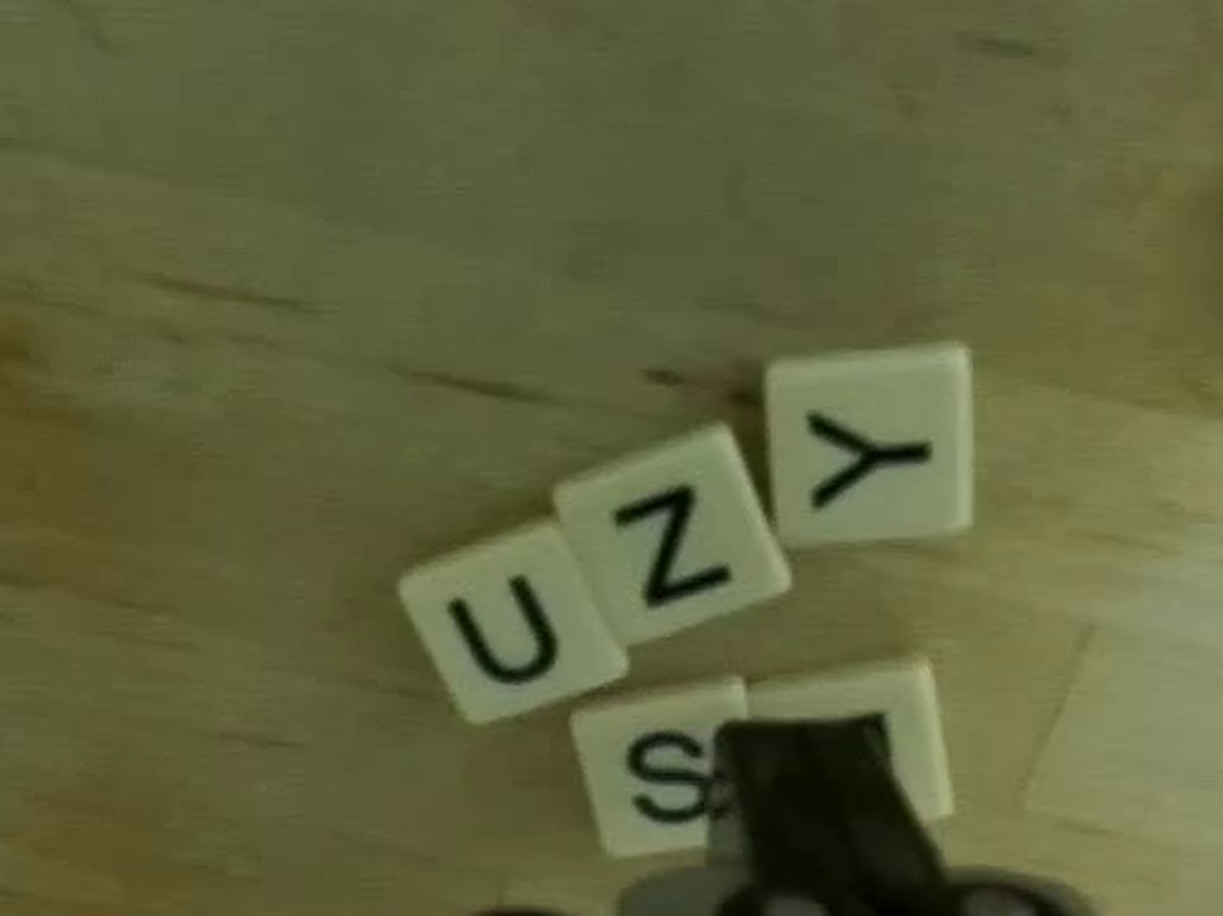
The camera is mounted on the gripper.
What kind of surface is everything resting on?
A light wooden surface
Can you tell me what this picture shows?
Five pale square tiles with black letters, including U, Z, Y and S, lie on a wooden surface, with a dark gripper covering part of the lower ones.
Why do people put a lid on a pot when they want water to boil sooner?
The lid traps heat and steam, so the water warms up faster.
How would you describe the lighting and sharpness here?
Dim, greenish and slightly blurry
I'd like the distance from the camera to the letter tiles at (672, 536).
I'd say 17.3 cm.
